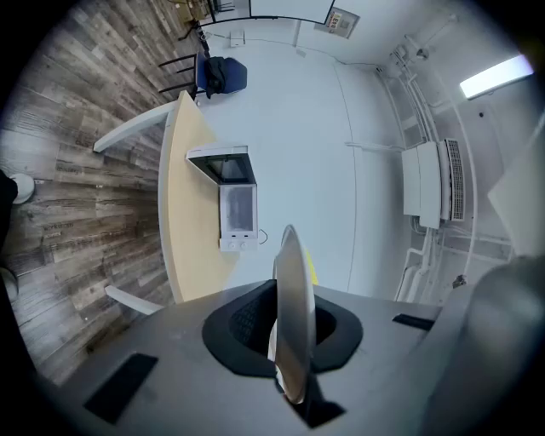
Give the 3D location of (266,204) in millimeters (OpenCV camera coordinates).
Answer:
(-81, -116, 1243)

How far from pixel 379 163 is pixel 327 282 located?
5.329 ft

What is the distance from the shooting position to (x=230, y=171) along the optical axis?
0.55 meters

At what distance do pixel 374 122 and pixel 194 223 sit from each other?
2.25 m

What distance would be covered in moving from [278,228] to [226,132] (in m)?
1.13

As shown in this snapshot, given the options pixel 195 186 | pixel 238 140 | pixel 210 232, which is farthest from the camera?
pixel 238 140

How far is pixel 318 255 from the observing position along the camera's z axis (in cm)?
133.8

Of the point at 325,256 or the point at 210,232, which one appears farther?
the point at 325,256

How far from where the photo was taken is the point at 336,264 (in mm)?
1370

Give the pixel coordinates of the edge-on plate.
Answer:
[293, 315]

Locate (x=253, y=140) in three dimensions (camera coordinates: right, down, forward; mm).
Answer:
(-212, -763, 1174)

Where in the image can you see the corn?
[311,266]

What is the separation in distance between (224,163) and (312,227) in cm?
106.8

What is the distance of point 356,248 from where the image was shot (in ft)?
4.50

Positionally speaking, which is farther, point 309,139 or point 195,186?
point 309,139

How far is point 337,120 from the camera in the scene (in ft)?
3.96

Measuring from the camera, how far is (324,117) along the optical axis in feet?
3.91

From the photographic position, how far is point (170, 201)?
33.9 cm

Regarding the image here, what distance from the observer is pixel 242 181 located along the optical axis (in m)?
0.68
